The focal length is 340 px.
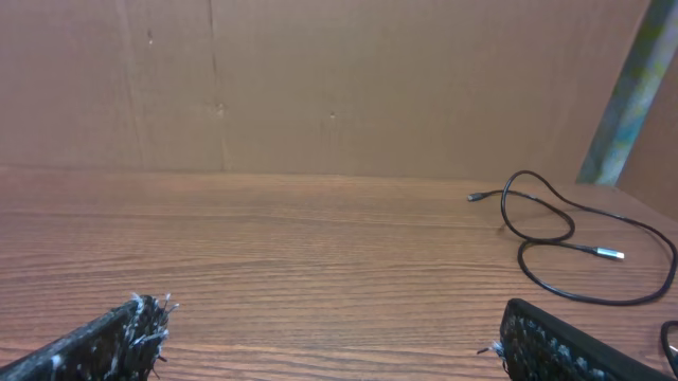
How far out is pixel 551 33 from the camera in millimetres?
544

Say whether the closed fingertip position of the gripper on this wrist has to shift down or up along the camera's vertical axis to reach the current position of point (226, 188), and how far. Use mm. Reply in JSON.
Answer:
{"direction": "up", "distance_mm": 35}

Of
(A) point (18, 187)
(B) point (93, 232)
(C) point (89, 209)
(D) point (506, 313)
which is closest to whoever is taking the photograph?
(D) point (506, 313)

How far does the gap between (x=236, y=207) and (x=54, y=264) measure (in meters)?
0.222

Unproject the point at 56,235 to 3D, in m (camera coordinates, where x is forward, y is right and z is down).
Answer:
(0.434, -0.356, 0.059)

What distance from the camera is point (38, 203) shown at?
50.3cm

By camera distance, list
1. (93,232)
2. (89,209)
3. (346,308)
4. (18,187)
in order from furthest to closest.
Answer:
(18,187) → (89,209) → (93,232) → (346,308)

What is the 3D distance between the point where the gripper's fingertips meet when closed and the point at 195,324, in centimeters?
27.4

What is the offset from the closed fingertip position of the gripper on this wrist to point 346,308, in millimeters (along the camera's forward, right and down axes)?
(249, 11, 85)

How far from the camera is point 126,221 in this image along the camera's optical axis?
0.472 metres

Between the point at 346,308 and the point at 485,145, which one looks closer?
the point at 346,308

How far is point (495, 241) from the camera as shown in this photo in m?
0.461

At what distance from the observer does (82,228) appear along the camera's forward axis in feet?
1.480

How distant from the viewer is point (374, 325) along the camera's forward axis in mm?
325

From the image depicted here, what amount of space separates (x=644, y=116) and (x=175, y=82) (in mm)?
813

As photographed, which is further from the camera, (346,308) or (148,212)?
(148,212)

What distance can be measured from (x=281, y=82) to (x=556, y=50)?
0.454 meters

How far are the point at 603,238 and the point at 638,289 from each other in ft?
0.361

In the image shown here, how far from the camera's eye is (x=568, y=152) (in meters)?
0.633

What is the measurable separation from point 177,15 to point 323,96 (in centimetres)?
25.8

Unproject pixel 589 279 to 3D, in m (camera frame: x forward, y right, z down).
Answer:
(0.398, 0.297, 0.106)

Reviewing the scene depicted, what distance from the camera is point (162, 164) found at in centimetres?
63.3

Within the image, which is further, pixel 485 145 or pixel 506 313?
pixel 485 145

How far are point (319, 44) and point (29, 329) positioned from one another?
49.9cm

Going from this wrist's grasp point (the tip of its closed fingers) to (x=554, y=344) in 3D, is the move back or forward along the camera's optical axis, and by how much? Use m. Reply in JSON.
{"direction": "back", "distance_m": 0.022}

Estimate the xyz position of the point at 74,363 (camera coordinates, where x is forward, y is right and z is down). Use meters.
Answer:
(0.062, -0.048, 0.032)

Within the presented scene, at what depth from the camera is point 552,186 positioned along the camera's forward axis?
24.97 inches
